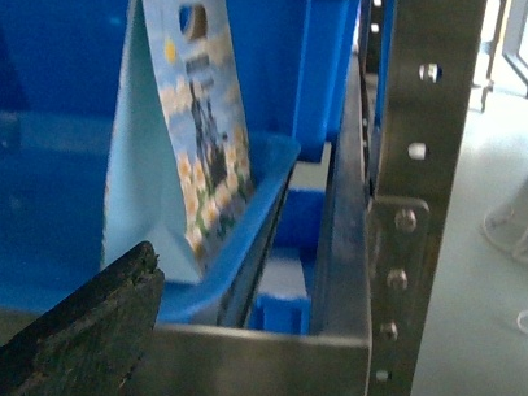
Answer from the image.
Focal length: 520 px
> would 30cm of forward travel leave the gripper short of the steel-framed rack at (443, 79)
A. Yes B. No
B. No
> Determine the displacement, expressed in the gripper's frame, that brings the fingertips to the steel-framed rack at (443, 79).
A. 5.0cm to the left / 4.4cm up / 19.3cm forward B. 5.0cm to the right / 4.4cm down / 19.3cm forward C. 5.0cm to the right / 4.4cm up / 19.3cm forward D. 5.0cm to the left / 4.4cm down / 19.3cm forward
B. 5.0cm to the right / 4.4cm down / 19.3cm forward
